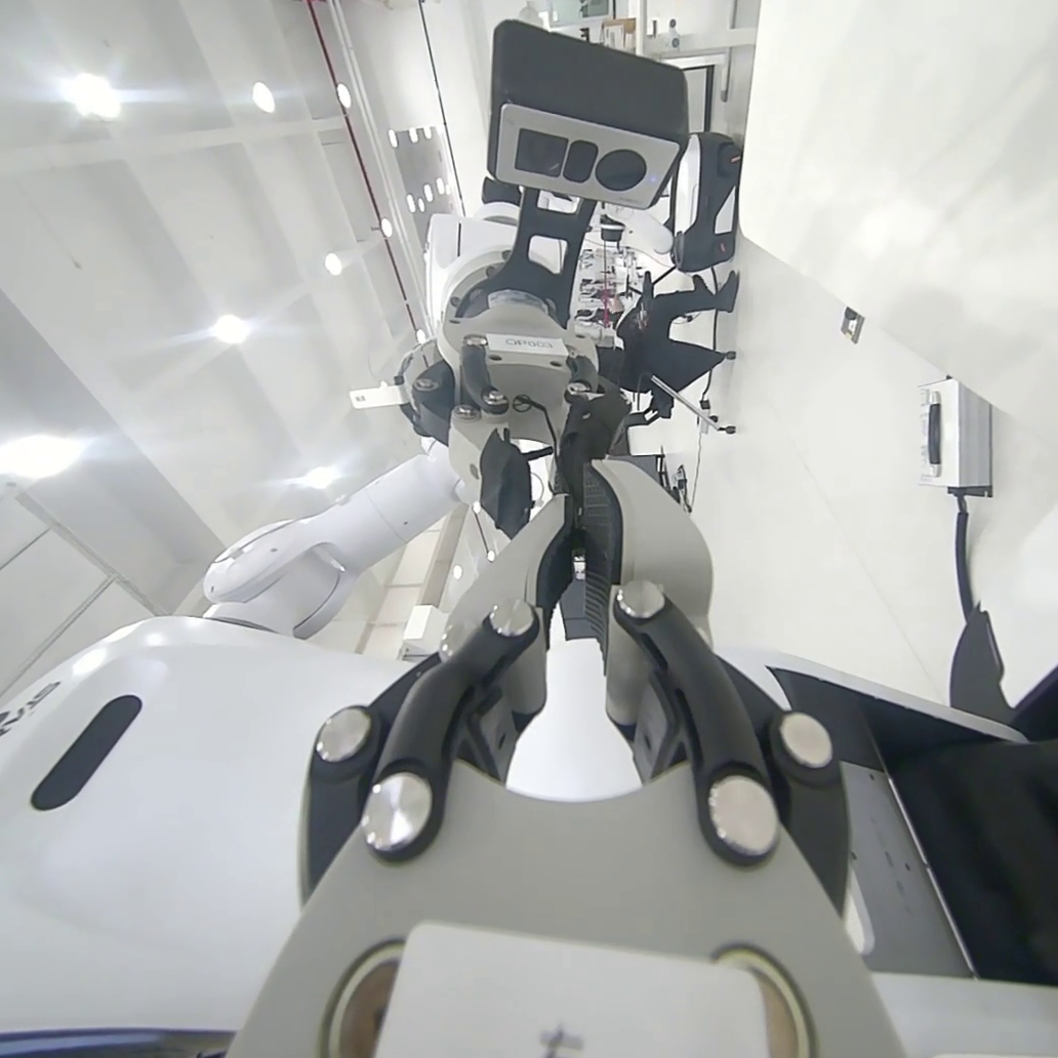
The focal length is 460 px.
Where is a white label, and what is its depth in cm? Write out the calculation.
Position in the image: (472, 995)
Opposite edges: (394, 993), (760, 993)
Apparent span = 760 - 394 = 366 px
Real span ≈ 3.5 cm
Depth = focal length · real span / apparent span = 460 · 3.5 / 366 = 4.4 cm
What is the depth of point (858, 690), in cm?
40.5
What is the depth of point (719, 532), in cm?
340.3
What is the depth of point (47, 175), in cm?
349.7
